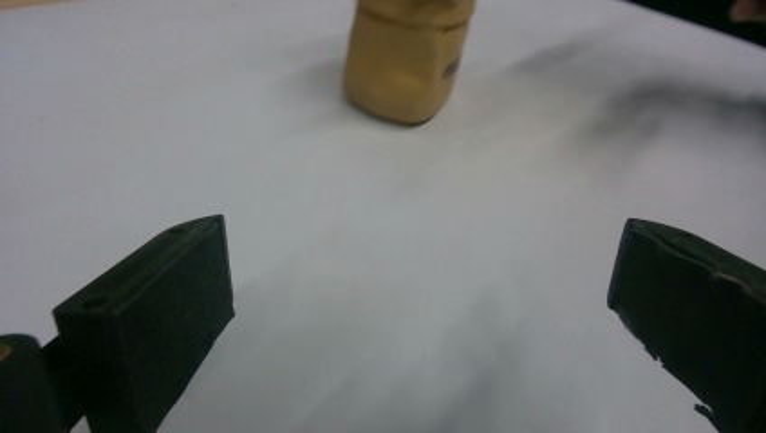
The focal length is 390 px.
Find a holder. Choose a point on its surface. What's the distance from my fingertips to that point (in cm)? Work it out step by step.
Where the fingertips would meet: at (416, 243), depth ≈ 11.4 cm
Holder: at (409, 58), depth ≈ 21.7 cm
Ahead = object depth - fingertip depth = 21.7 - 11.4 = 10.3 cm
Right of the fingertips ≈ 0.5 cm
Down from the fingertips ≈ -9.5 cm
Straight-line distance = sqrt(ahead^2 + right^2 + down^2) = sqrt(10.3^2 + 0.5^2 + (-9.5)^2) = 14.0 cm
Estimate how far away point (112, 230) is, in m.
0.165
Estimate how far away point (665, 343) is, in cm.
7.4
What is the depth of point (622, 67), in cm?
36.1
